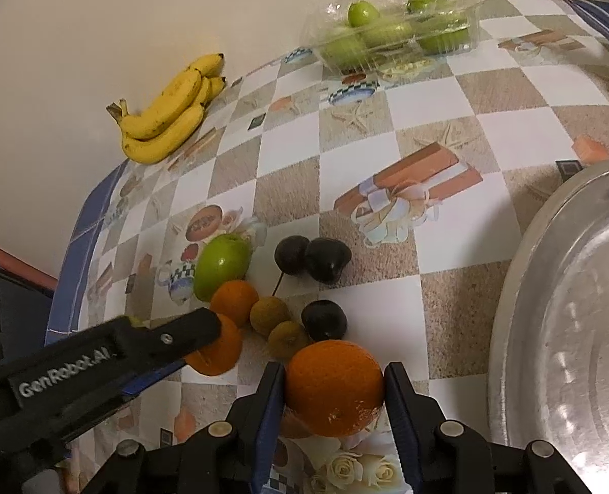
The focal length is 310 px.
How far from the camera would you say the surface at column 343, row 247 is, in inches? 7.4 in
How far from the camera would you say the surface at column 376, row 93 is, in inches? 10.3 in
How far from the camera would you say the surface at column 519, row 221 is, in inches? 6.0 in
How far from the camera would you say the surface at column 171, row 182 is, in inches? 15.1 in
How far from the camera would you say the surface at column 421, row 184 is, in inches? 7.8 in
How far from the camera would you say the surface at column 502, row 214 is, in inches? 6.3 in
